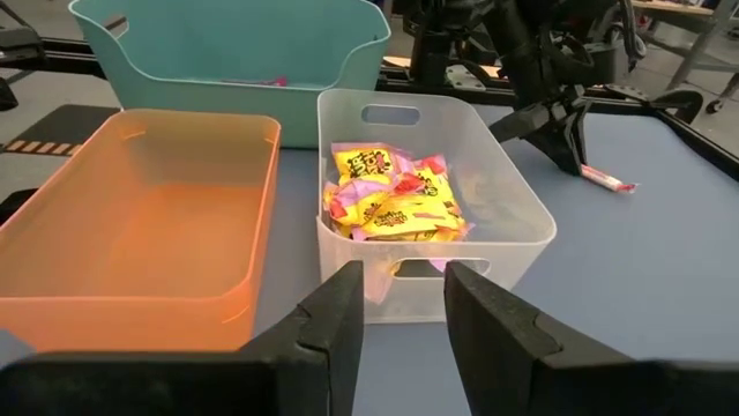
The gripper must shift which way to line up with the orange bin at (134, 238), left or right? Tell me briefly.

The orange bin at (134, 238) lies to the gripper's left.

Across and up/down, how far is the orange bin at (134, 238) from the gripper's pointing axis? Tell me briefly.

Move 18.8 cm to the left and 6.2 cm down.

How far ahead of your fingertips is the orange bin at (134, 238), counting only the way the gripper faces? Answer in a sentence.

The along-axis distance from the fingertips to the orange bin at (134, 238) works out to 15.6 cm.

